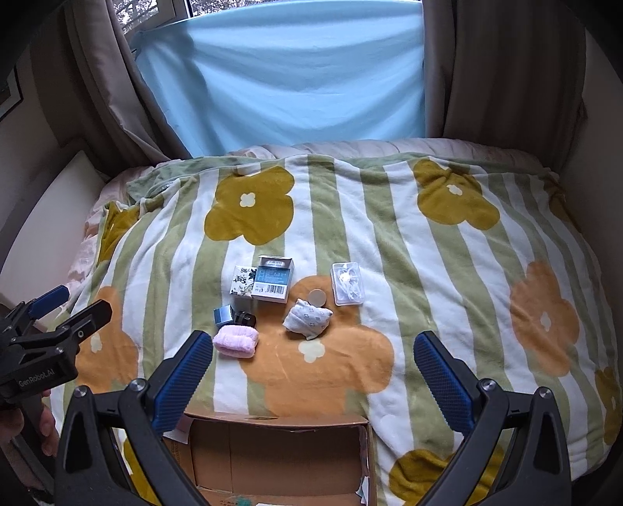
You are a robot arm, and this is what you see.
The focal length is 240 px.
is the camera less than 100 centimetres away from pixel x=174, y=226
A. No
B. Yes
B
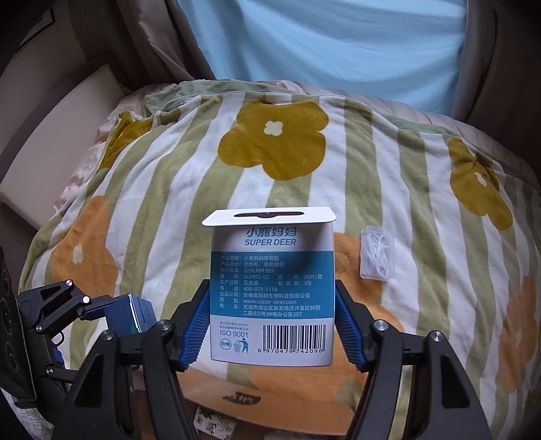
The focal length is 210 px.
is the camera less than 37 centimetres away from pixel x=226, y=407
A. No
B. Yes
B
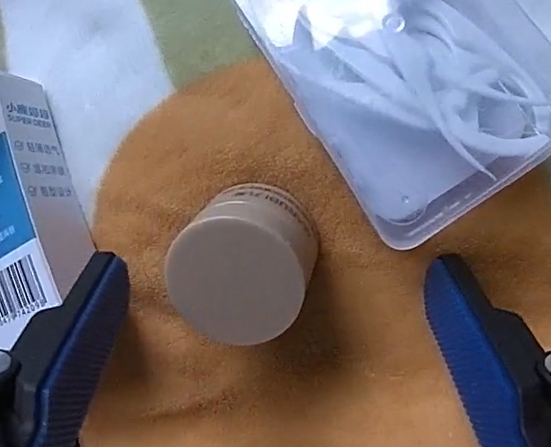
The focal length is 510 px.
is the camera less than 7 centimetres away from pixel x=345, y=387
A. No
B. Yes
A
